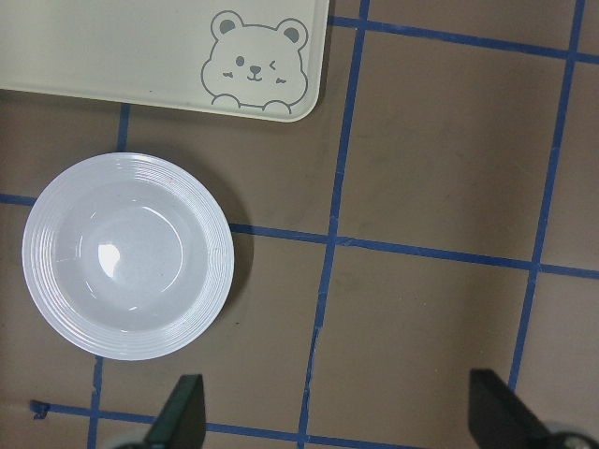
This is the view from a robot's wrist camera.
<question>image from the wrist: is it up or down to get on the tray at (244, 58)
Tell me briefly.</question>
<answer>Up, in its own frame.</answer>
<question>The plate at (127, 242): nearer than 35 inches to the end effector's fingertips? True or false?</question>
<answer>True</answer>
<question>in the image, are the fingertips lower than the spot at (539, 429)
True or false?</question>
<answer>False.</answer>
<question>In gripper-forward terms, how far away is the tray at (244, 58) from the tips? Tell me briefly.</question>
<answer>13.2 inches more.</answer>
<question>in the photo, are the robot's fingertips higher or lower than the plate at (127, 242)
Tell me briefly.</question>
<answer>The robot's fingertips are lower in the photo.</answer>
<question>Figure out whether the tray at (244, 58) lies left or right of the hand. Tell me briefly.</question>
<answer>Left, as far as I can tell.</answer>
